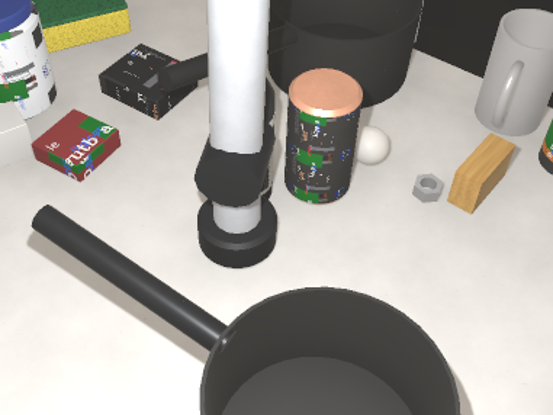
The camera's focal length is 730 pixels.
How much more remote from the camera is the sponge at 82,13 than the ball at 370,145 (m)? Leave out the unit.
0.127
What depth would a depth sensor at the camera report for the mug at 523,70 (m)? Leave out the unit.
0.729
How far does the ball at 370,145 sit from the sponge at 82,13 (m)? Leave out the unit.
0.387
